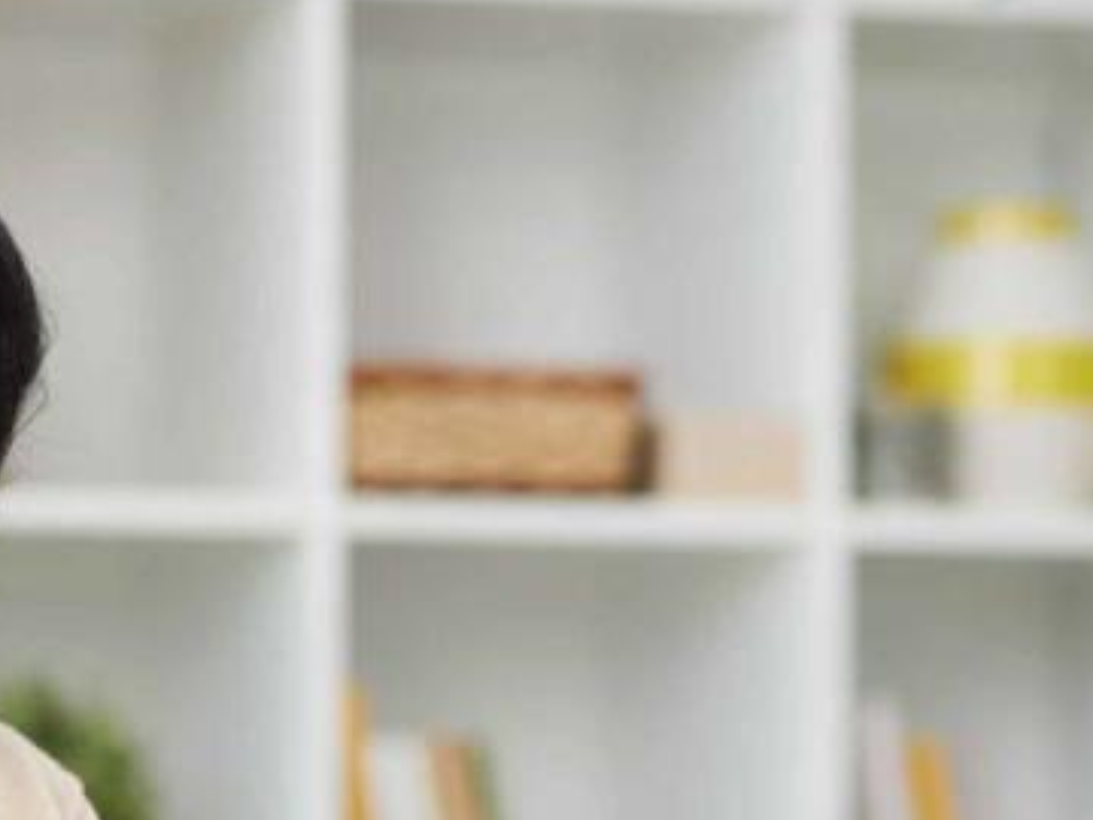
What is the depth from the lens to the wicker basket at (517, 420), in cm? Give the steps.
Edge pixels: (345, 426), (652, 433)
Real span across the view ≈ 26.1 cm
Span in pixels = √((652 - 345)² + (433 - 426)²) = 307 px
Focal length ≈ 6580 px
Depth = focal length · real span / span in pixels = 6580 · 26.1 / 307 = 559.4 cm
